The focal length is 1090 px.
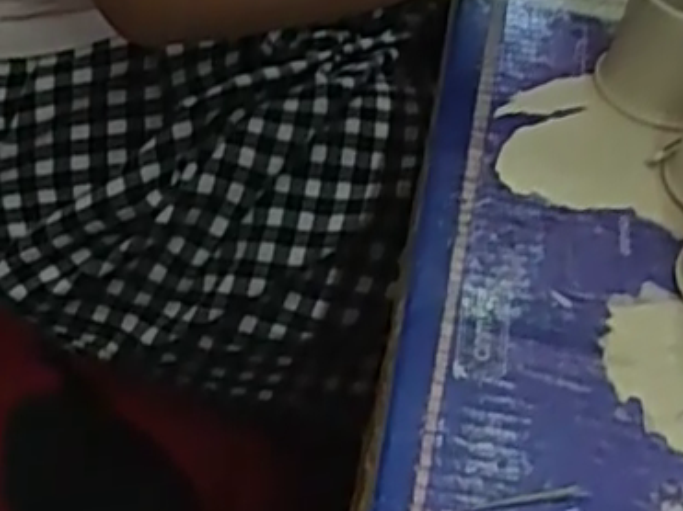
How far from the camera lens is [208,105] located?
53.6 cm

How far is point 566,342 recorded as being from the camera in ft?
1.19

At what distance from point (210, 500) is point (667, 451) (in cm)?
49.6

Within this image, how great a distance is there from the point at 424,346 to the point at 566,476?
60 mm

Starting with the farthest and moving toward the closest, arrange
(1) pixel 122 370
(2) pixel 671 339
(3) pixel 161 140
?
(1) pixel 122 370, (3) pixel 161 140, (2) pixel 671 339

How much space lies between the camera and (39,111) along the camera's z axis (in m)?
0.54

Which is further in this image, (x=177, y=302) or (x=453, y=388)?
(x=177, y=302)

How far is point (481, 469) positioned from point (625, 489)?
1.65 inches

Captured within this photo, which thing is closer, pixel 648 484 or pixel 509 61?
pixel 648 484

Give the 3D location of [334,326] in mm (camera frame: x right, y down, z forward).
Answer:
(-4, 37, 566)

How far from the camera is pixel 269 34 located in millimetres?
562

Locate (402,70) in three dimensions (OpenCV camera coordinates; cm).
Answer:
(3.4, -10.4, 61.3)

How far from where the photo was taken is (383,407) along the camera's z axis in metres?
0.34

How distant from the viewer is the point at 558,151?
1.408 feet

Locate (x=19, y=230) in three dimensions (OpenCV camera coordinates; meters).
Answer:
(-0.165, -0.013, 0.555)

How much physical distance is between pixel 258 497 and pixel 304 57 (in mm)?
329

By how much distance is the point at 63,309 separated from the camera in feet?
1.82

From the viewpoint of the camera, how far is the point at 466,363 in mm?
350

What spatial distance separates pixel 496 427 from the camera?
0.33 meters

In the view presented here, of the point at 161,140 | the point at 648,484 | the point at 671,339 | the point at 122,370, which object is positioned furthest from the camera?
the point at 122,370

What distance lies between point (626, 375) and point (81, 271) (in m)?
0.29

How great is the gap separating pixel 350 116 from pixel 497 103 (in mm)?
128

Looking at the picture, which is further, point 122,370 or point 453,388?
point 122,370
